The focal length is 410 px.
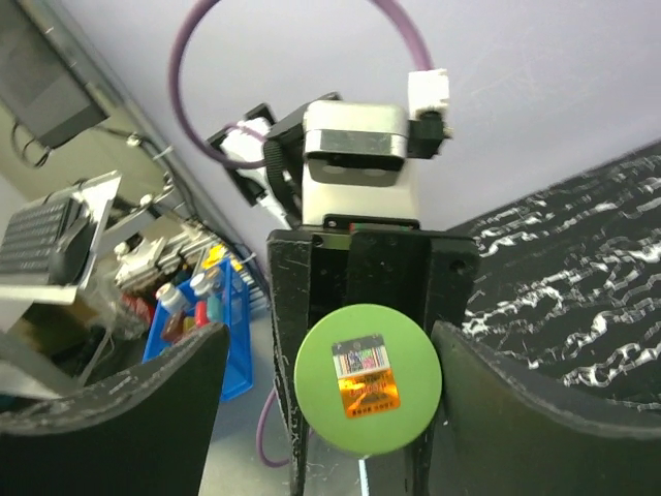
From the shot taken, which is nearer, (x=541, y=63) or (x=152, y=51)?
(x=152, y=51)

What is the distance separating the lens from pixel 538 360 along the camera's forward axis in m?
0.499

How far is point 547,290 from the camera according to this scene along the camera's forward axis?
564 mm

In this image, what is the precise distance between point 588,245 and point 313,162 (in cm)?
55.4

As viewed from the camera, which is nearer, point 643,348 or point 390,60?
point 643,348

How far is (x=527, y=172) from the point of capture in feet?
2.592

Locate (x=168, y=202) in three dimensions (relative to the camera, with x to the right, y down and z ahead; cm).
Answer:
(-26.3, -8.0, 64.1)

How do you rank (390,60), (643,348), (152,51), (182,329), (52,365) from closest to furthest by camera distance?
1. (643,348)
2. (152,51)
3. (390,60)
4. (182,329)
5. (52,365)

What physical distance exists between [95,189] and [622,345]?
2.230 feet

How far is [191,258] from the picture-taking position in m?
1.046

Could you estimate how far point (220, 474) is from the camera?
56.6 centimetres

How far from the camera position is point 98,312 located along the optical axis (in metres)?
1.764

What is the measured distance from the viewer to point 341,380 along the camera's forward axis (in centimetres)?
13.6

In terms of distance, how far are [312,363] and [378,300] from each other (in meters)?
0.081

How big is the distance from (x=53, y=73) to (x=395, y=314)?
0.518 metres

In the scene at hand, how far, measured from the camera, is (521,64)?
0.674 m

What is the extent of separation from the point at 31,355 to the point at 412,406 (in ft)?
5.918

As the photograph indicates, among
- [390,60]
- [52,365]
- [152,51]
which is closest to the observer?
[152,51]

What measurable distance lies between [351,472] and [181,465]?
0.468 meters

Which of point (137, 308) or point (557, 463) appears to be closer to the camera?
point (557, 463)

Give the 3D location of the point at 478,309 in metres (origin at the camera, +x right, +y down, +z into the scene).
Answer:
(0.213, 0.084, 0.595)

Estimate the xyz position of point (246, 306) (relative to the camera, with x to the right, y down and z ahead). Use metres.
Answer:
(-0.172, 0.106, 0.791)

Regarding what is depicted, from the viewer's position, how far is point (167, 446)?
0.089 metres
